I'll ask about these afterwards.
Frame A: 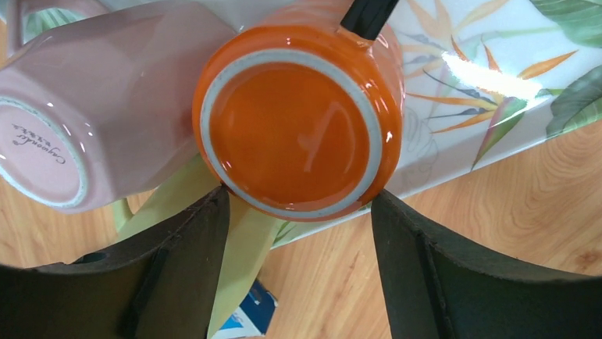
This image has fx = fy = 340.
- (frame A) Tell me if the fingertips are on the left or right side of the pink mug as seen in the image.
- Right
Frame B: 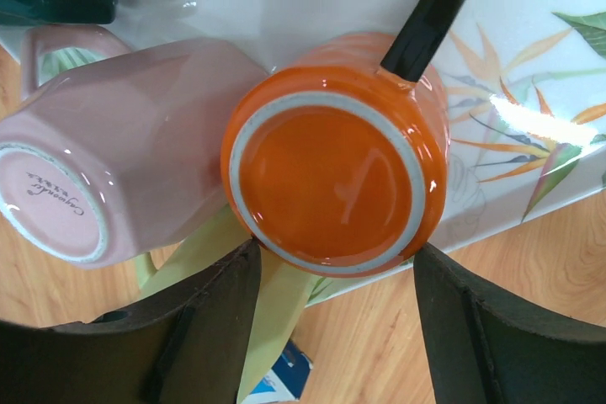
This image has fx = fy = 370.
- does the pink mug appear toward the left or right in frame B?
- Left
